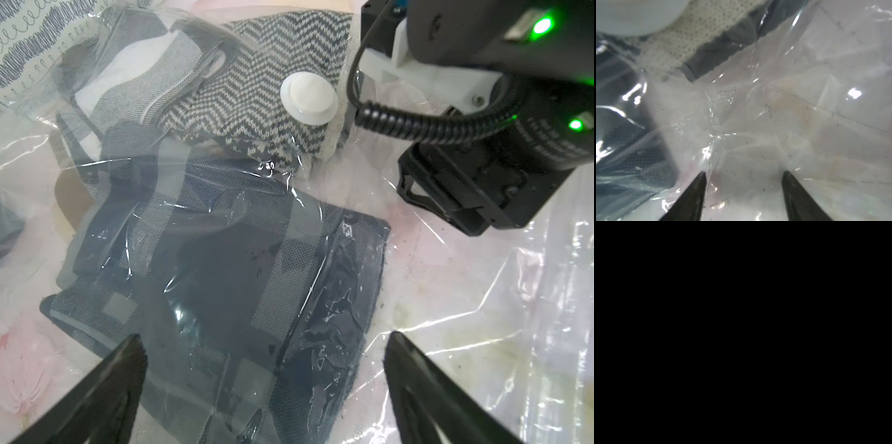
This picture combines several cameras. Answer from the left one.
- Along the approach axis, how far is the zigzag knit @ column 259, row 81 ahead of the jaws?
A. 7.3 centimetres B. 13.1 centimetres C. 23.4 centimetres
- C
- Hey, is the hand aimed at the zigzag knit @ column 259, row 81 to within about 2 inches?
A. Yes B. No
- B
